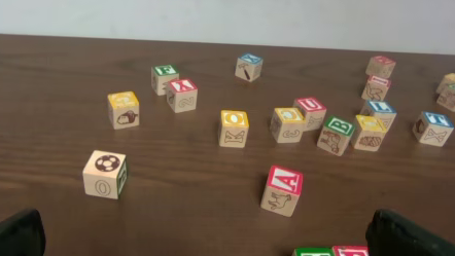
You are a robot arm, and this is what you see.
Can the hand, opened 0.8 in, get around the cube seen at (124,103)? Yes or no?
no
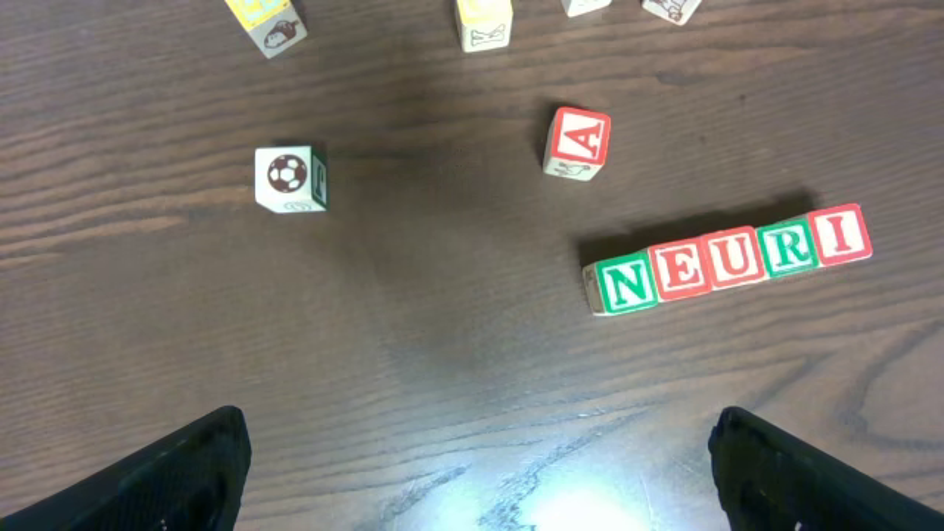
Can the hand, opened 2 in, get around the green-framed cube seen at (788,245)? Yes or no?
yes
